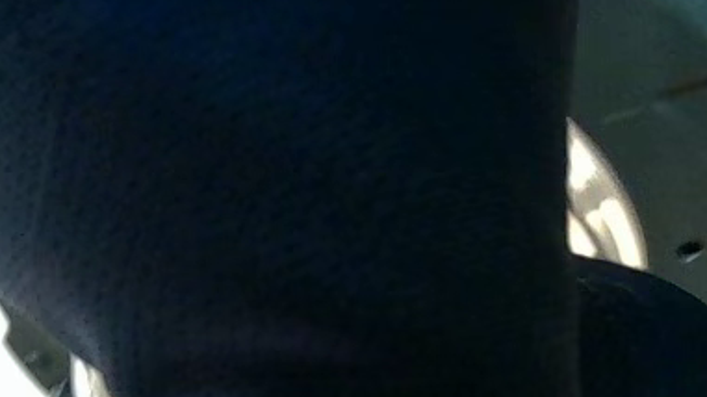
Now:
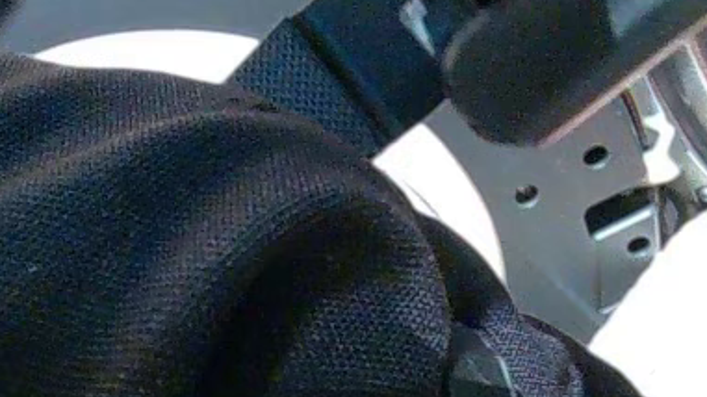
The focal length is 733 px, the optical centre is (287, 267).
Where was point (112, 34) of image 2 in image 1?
hidden
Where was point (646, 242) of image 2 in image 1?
out of view
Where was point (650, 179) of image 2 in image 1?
out of view
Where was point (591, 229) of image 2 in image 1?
out of view
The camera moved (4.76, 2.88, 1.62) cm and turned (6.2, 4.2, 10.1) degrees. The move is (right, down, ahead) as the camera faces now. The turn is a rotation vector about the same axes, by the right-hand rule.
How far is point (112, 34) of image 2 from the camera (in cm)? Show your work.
In image 1: hidden, so can't triangulate
Depth ≈ 25.8 cm
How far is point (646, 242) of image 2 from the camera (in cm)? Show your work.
In image 1: out of view, so can't triangulate
Depth ≈ 32.5 cm
